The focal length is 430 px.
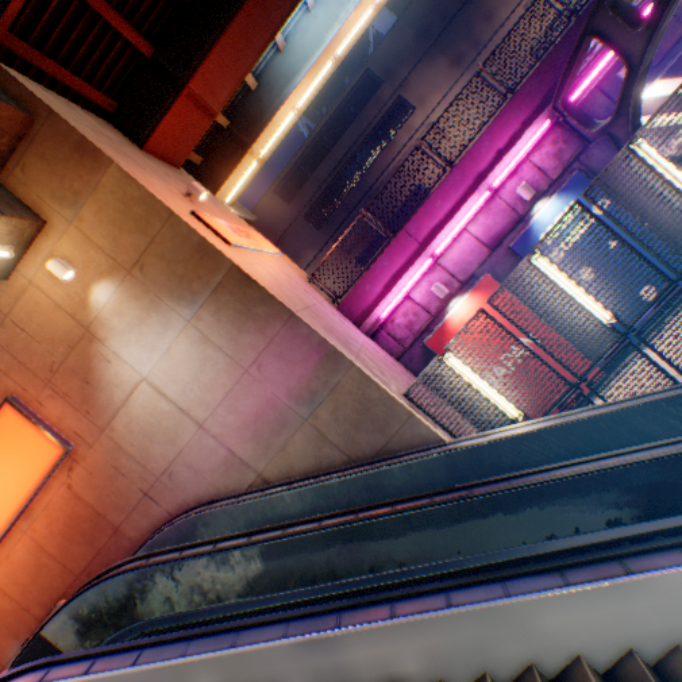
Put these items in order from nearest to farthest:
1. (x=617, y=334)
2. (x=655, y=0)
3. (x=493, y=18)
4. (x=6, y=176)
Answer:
(x=655, y=0) → (x=617, y=334) → (x=6, y=176) → (x=493, y=18)

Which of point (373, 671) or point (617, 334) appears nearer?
point (373, 671)

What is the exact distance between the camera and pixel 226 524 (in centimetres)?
858

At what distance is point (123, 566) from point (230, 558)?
6.28 ft

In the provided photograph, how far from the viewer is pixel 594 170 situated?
11213 mm

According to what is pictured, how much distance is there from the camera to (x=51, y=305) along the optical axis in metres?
8.83

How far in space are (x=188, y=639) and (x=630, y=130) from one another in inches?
463

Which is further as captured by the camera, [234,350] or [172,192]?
[172,192]

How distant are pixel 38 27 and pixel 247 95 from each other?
8380 millimetres

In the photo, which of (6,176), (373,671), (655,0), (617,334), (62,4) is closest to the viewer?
(373,671)

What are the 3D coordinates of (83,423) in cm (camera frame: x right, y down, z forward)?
(-534, 168, 915)

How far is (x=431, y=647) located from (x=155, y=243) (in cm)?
779

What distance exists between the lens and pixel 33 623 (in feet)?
32.8

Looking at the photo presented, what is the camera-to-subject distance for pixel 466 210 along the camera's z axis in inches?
453

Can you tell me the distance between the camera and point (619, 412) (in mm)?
7465

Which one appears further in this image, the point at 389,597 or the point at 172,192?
the point at 172,192

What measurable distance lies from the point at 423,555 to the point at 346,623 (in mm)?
2087

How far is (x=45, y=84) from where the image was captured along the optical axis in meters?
9.91

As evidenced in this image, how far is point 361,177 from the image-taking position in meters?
31.8

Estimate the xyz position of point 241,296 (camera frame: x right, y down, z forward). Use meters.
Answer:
(-1.93, -0.88, 8.39)

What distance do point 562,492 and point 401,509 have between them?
2.16 m

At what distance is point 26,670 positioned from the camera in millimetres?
5135

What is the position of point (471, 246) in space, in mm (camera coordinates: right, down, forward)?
(3644, -2647, 11808)
